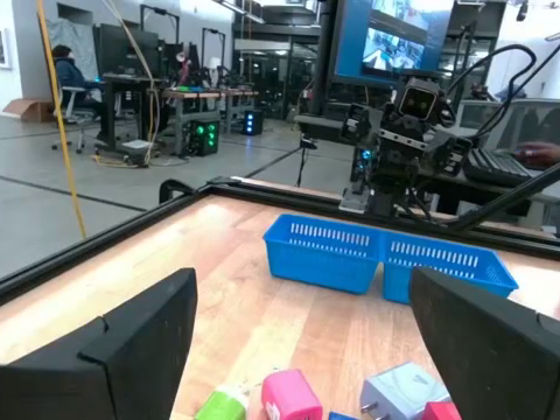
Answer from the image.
(1) From this vantage point, how far off is point (158, 156) in millimeters?
Solution: 4756
(2) Give the 3D distance separating point (32, 268) and point (505, 179). [millimeters]
Solution: 938
(3) is point (505, 179) further away than 2000 mm from cam
Solution: no
(4) In this image, is point (233, 117) over 10000 mm away from the camera?
Solution: no
(5) Give the 3D distance separating point (158, 156) and point (413, 279). [millimeters]
Solution: 4962
(6) How far apart, point to point, are point (518, 394) and point (193, 120) in millimeters?
Solution: 5119
(7) Along the optical axis, what's the offset from point (518, 394) to point (413, 279) in millimeters?
Solution: 39
